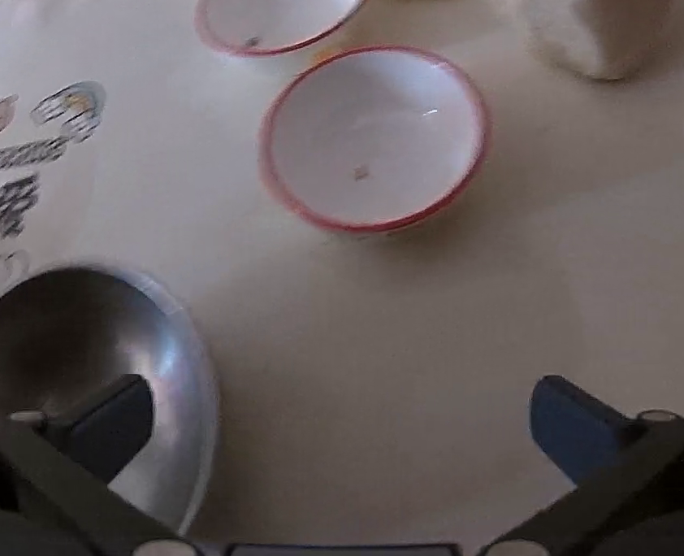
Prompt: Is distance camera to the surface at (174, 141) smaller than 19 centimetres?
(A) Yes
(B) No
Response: B

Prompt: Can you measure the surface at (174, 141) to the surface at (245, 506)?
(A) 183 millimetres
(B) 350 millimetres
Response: A

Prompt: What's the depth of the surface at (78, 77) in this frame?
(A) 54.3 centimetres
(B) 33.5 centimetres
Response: B

